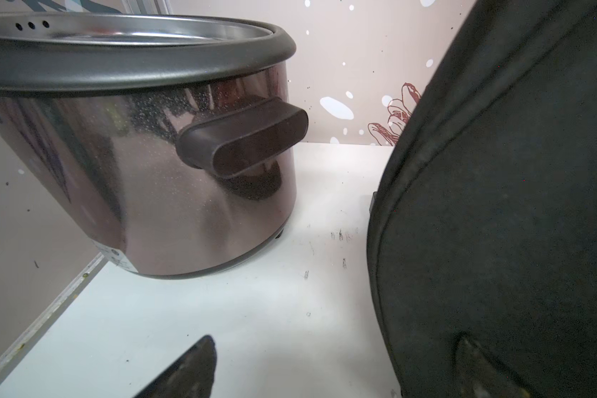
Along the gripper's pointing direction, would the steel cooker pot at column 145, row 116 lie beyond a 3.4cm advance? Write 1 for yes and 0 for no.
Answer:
1
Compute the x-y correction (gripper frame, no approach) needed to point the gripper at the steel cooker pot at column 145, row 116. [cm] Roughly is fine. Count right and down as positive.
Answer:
(-10, -7)
